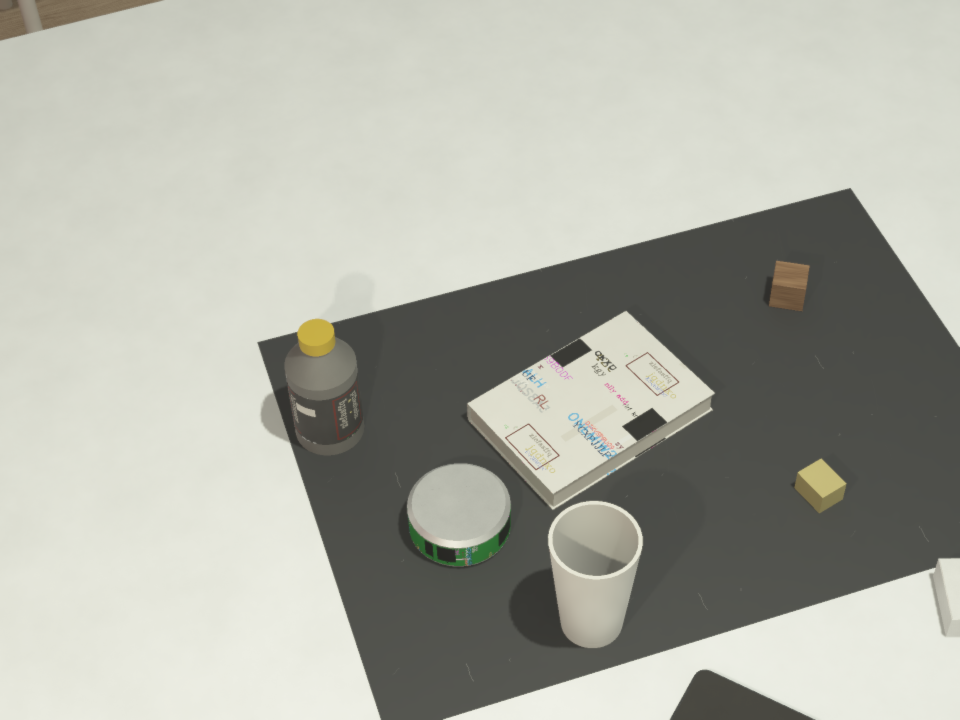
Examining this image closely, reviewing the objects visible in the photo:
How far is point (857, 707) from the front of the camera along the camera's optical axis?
1.306 meters

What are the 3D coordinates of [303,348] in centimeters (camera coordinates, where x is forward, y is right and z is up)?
(139.6, -14.4, 0.9)

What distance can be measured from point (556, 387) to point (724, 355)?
0.164 metres

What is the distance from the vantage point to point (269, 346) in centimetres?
155.8

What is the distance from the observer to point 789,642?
4.412 feet

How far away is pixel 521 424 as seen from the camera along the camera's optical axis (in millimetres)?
1462

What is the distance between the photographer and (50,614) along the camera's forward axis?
1.379 meters

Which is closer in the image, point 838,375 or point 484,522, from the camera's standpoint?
point 484,522

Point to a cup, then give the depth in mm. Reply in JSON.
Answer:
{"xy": [594, 552], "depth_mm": 1334}

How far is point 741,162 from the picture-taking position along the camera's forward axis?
170.0cm

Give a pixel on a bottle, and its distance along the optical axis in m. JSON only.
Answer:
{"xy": [324, 390], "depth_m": 1.409}

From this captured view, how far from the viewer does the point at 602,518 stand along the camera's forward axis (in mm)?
1304

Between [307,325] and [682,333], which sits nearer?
[307,325]

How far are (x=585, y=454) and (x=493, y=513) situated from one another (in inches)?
4.08

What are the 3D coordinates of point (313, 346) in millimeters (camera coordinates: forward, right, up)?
(1389, -135, 11)

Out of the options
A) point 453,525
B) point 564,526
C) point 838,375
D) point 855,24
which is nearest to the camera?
point 564,526

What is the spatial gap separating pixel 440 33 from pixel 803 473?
2.259ft

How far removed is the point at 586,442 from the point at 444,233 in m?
0.303

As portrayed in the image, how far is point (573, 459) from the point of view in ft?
4.712
